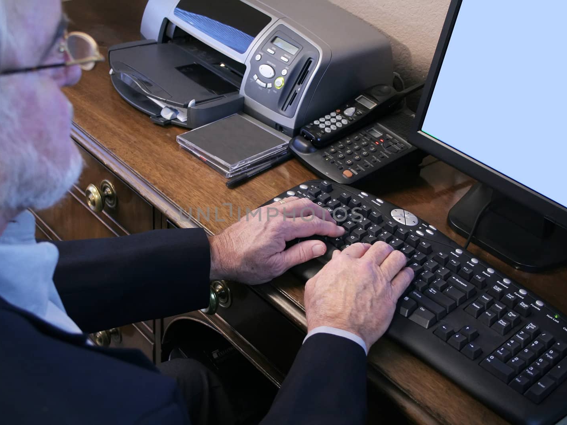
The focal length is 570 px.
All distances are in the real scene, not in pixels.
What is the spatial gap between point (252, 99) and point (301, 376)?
58cm

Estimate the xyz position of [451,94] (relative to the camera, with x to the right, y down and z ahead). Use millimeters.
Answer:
(259, -182, 890)

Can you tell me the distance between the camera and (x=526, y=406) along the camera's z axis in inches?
24.8

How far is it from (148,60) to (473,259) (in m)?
0.74

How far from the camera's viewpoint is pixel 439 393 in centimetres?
66

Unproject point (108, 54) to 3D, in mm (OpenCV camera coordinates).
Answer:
(-362, -326, 1174)

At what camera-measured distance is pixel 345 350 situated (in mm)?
672

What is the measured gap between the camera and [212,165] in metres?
0.97

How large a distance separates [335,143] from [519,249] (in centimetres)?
35

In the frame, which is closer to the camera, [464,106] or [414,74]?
[464,106]

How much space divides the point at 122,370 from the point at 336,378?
241 millimetres

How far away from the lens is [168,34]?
4.05 feet

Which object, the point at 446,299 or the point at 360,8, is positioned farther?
the point at 360,8

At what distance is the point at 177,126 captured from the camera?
1074 millimetres

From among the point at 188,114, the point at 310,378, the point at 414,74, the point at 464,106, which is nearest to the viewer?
the point at 310,378

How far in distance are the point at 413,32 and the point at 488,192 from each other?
42cm

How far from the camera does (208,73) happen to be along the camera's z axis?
1165mm

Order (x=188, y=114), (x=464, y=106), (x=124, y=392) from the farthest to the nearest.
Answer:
(x=188, y=114), (x=464, y=106), (x=124, y=392)

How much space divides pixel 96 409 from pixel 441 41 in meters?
0.69

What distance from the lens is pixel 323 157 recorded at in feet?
3.24

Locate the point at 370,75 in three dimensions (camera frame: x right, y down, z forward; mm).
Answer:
(169, -266, 1111)

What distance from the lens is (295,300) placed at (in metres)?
0.76

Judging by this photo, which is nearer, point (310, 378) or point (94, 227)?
point (310, 378)
